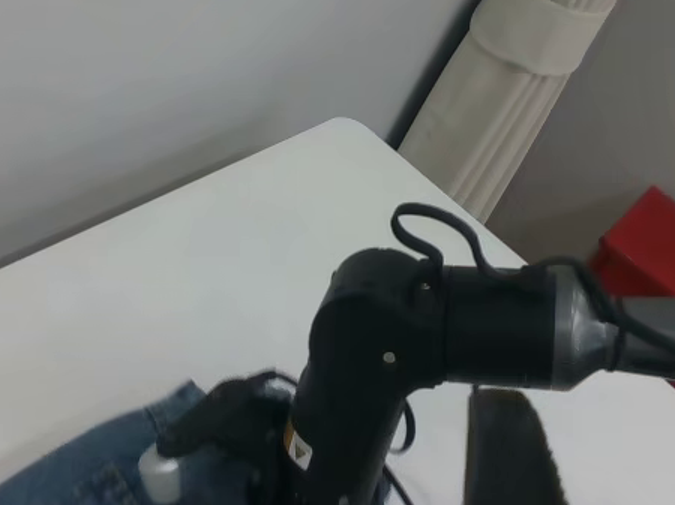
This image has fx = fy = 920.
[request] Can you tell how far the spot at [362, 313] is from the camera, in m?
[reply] It's roughly 0.428 m from the lens.
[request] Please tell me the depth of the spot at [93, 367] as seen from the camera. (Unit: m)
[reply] Estimated at 0.700 m.
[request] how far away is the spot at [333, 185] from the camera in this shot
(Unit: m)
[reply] About 0.955 m.
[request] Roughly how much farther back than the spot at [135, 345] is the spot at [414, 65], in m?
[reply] That's about 0.732 m.
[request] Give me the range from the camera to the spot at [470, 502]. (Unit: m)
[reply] Depth: 0.097 m.
